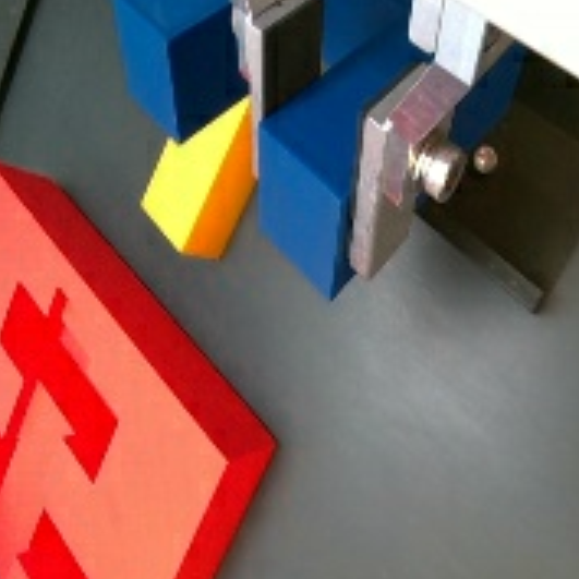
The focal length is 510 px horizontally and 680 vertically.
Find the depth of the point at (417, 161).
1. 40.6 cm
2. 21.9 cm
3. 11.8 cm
3
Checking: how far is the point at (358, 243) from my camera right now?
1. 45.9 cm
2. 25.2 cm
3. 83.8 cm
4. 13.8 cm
4
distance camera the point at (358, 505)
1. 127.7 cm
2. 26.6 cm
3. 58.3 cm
2
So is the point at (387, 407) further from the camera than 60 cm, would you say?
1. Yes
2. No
2
